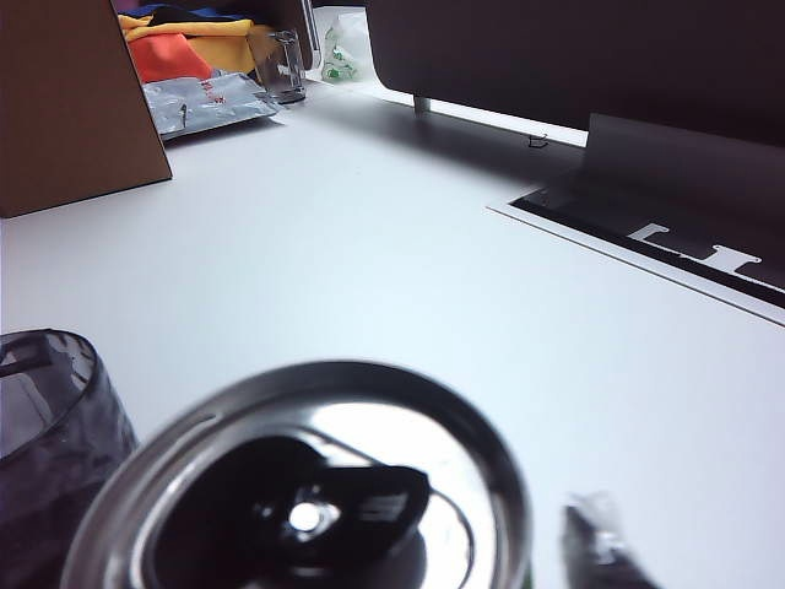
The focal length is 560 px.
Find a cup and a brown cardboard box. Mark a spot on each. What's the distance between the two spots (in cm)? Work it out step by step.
Cup: pixel (276, 54), depth: about 87.0 cm
Brown cardboard box: pixel (80, 140), depth: about 57.5 cm
Offset across the image: about 25.4 cm
Depth offset = 87.0 - 57.5 = 29.5 cm
Total distance = sqrt(offset across the image^2 + depth offset^2) = sqrt(25.4^2 + 29.5^2) = 38.9 cm
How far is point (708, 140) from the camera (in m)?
0.40
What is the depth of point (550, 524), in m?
0.22
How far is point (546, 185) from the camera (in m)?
0.49
